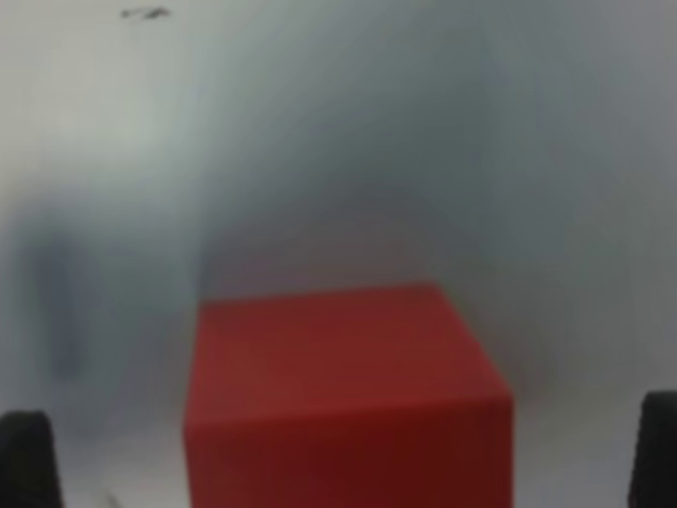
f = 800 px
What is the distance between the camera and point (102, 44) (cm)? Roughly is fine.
Somewhere near 11 cm.

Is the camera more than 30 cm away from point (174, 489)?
no

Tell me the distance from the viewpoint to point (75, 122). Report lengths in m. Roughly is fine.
It's about 0.11 m away.

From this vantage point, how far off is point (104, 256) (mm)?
I'd say 120 mm.

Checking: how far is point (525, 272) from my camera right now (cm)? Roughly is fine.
13 cm from the camera.

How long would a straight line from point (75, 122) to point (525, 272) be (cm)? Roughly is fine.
It's about 7 cm.

